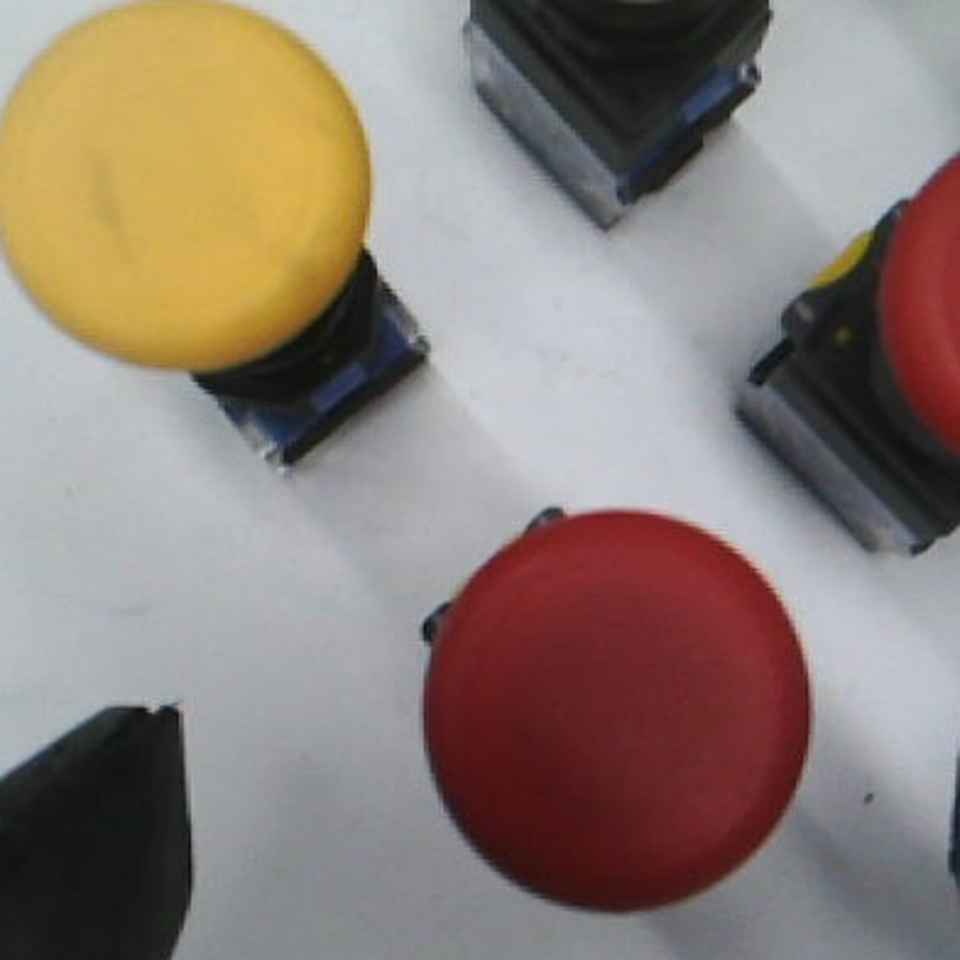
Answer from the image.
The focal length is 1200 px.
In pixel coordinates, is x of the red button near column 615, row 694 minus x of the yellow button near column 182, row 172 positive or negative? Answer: positive
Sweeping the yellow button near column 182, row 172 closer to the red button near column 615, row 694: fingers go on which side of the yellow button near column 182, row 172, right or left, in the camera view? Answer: left
